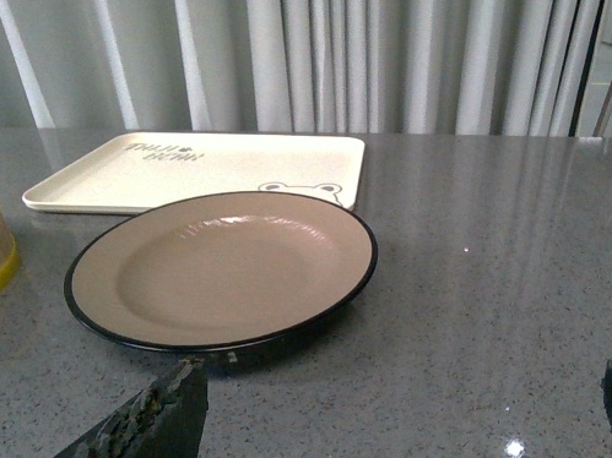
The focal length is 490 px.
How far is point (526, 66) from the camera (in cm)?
75.1
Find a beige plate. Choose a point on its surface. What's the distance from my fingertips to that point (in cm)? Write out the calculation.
Where the fingertips would meet: pixel (392, 372), depth: about 10.0 cm
Beige plate: pixel (215, 272), depth: about 39.6 cm
Forward = object depth - fingertip depth = 39.6 - 10.0 = 29.6 cm
Right of the fingertips: about -12.0 cm
Down from the fingertips: about -1.5 cm
Straight-line distance = sqrt(forward^2 + right^2 + down^2) = sqrt(29.6^2 + (-12.0)^2 + (-1.5)^2) = 32.0 cm
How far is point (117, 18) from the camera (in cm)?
73.0
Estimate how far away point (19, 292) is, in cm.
41.1
